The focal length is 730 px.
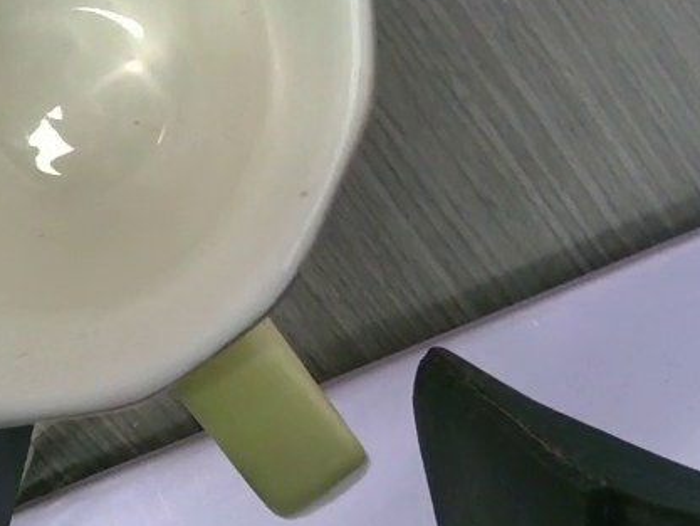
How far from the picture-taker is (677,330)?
0.222 m

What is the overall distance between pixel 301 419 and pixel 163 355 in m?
0.026

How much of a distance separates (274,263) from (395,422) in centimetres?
13.6

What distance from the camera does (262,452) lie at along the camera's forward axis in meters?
0.095

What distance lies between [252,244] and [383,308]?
12.7 cm

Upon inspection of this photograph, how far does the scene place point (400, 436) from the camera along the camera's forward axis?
20.7 centimetres

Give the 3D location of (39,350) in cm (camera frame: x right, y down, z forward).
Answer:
(-3.4, 1.0, 7.5)

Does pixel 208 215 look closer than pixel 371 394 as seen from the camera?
Yes

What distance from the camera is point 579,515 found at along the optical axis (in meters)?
0.081

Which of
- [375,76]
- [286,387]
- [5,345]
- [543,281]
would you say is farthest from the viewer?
[543,281]

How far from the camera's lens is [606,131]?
0.692 feet

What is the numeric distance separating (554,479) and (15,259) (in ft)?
0.220

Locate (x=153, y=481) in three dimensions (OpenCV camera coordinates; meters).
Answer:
(-0.053, 0.059, 0.191)

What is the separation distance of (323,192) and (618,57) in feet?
0.512

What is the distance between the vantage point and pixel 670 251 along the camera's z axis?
0.215m

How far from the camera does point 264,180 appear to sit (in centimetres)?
7.9

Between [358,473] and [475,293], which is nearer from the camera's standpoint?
[358,473]

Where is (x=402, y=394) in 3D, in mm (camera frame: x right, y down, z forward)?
(13, 36, 204)

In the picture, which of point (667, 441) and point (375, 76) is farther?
point (667, 441)

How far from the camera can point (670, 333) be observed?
22.2 cm

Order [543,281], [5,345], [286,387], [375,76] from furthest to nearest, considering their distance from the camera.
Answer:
[543,281], [375,76], [286,387], [5,345]

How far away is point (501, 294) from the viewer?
0.694ft
